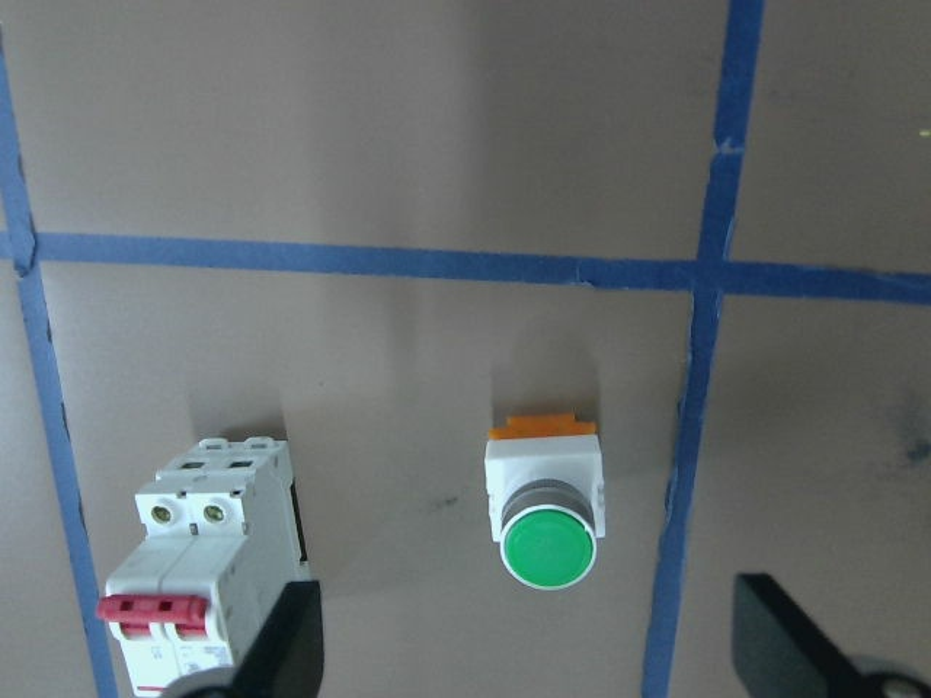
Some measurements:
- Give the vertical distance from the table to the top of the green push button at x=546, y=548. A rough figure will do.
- About 6 centimeters.
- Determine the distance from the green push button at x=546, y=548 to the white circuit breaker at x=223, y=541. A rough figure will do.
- About 10 centimeters.
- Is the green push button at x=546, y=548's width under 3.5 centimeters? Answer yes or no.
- Yes.
